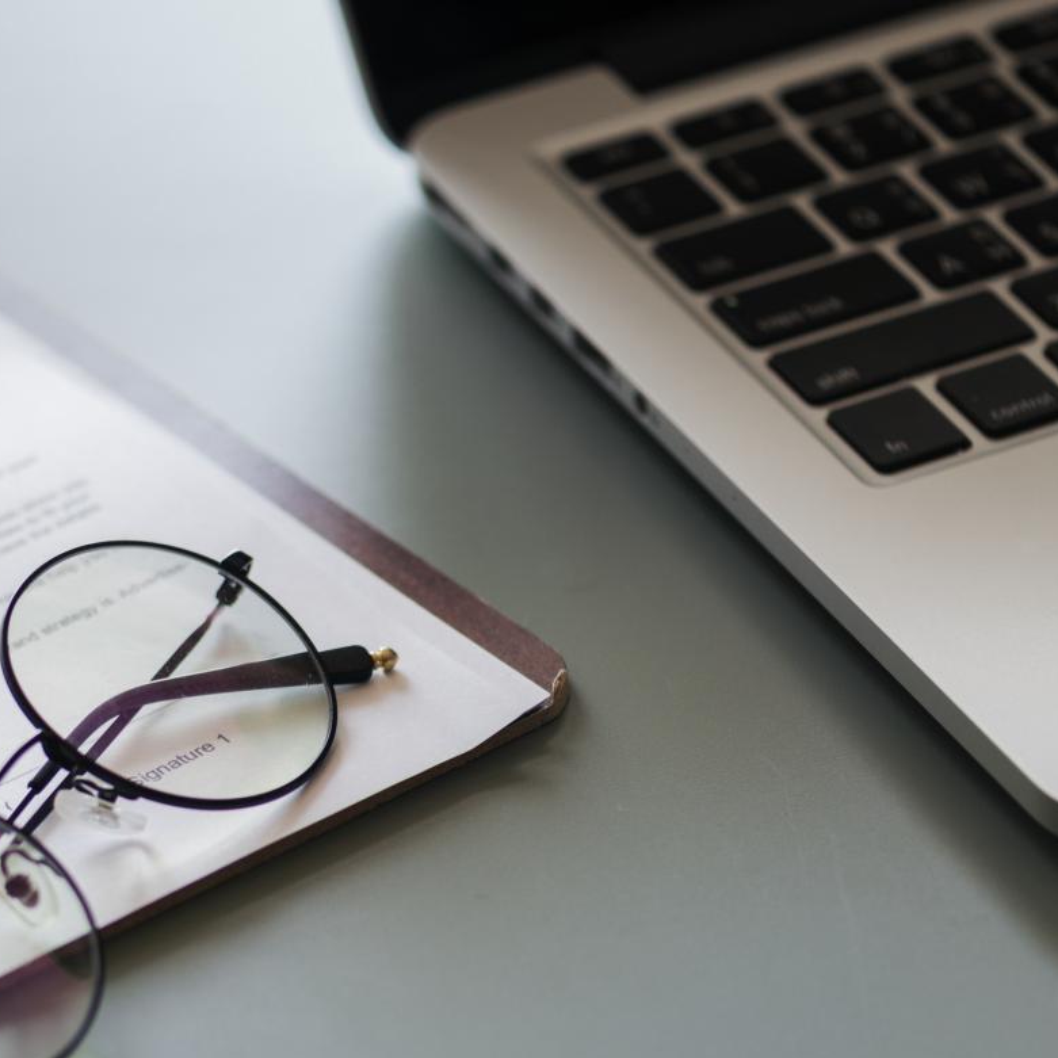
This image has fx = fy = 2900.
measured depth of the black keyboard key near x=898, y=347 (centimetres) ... 54.4
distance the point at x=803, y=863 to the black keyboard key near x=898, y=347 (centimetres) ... 11.3
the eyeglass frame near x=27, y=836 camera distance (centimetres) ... 47.7
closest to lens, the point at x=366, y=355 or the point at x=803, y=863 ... point at x=803, y=863
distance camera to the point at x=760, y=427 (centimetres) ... 53.9
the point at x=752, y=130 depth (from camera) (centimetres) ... 60.4
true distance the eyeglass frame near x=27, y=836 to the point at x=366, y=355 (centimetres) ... 16.7
